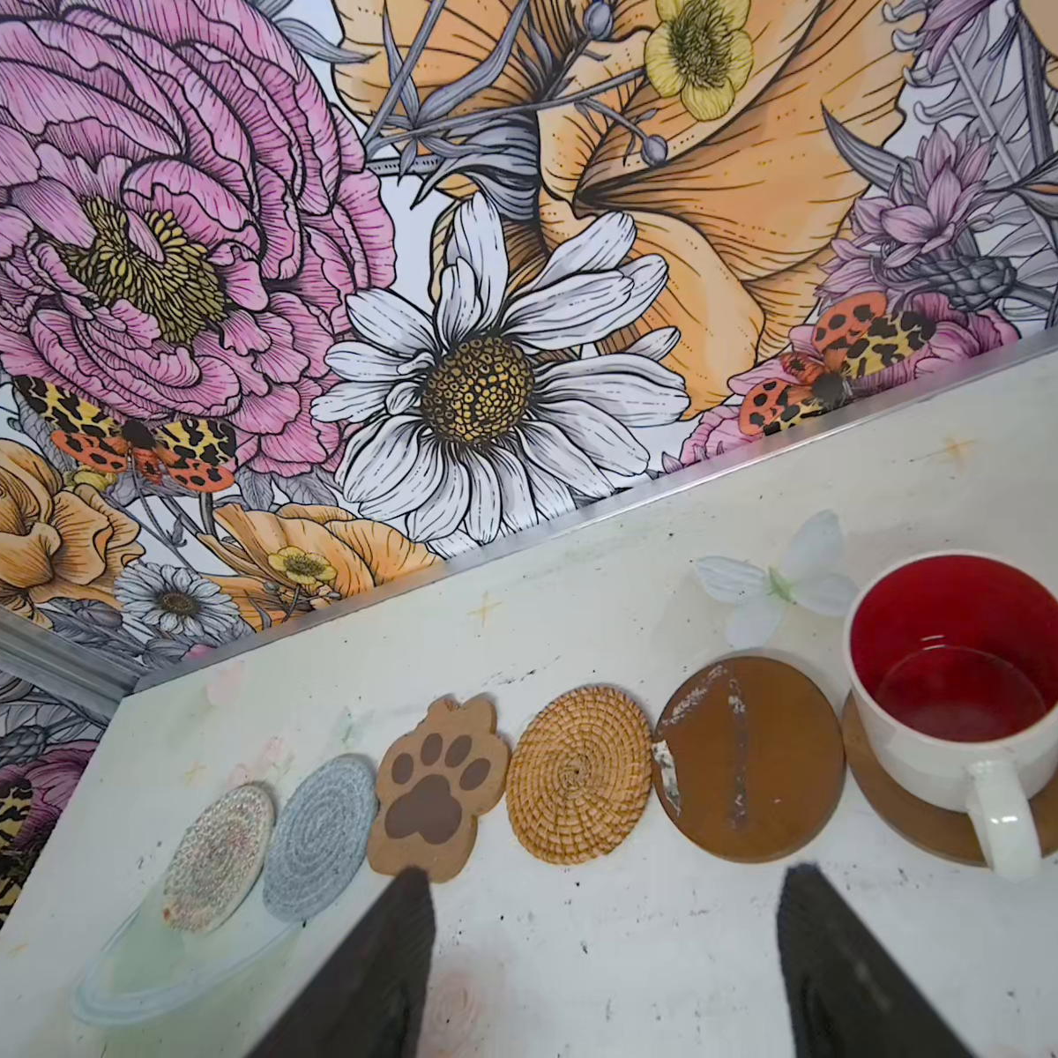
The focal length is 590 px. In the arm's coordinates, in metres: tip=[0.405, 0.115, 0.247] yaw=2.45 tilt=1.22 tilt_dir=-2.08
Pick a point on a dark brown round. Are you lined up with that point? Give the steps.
Dark brown round: at (748, 725)
Spot straight below the gripper: (837, 1027)
Gap right in the picture: about -0.015 m
Gap up in the picture: about 0.131 m
Picture right, in the arm's axes = (cos(yaw), sin(yaw)) = (cos(2.45), sin(2.45)) = (-0.770, 0.638)
Picture up, in the arm's axes = (-sin(yaw), cos(yaw)) = (-0.638, -0.770)
Move = gap right * picture right + gap up * picture up = -0.015 * (-0.770, 0.638) + 0.131 * (-0.638, -0.770) = (-0.072, -0.110) m
Goal = tip + move = (0.405, 0.115) + (-0.072, -0.110) = (0.333, 0.005) m
Length of the move = sqrt((-0.072)^2 + (-0.110)^2) = 0.131 m
Lined up (within 0.02 m)? 0.131 >= 0.02, so no
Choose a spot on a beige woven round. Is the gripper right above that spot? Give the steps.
Beige woven round: at (577, 787)
Spot straight below the gripper: (837, 1027)
Gap right in the picture: about -0.129 m
Gap up in the picture: about 0.119 m
Picture right, in the arm's axes = (cos(yaw), sin(yaw)) = (cos(2.45), sin(2.45)) = (-0.770, 0.638)
Picture up, in the arm's axes = (-sin(yaw), cos(yaw)) = (-0.638, -0.770)
Move = gap right * picture right + gap up * picture up = -0.129 * (-0.770, 0.638) + 0.119 * (-0.638, -0.770) = (0.023, -0.174) m
Goal = tip + move = (0.405, 0.115) + (0.023, -0.174) = (0.428, -0.059) m
Length of the move = sqrt(0.023^2 + (-0.174)^2) = 0.176 m
Lined up (within 0.02 m)? 0.176 >= 0.02, so no
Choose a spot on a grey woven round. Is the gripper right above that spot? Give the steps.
Grey woven round: at (318, 843)
Spot straight below the gripper: (837, 1027)
Gap right in the picture: about -0.347 m
Gap up in the picture: about 0.116 m
Picture right, in the arm's axes = (cos(yaw), sin(yaw)) = (cos(2.45), sin(2.45)) = (-0.770, 0.638)
Picture up, in the arm's axes = (-sin(yaw), cos(yaw)) = (-0.638, -0.770)
Move = gap right * picture right + gap up * picture up = -0.347 * (-0.770, 0.638) + 0.116 * (-0.638, -0.770) = (0.193, -0.311) m
Goal = tip + move = (0.405, 0.115) + (0.193, -0.311) = (0.598, -0.196) m
Length of the move = sqrt(0.193^2 + (-0.311)^2) = 0.366 m
Lined up (within 0.02 m)? 0.366 >= 0.02, so no
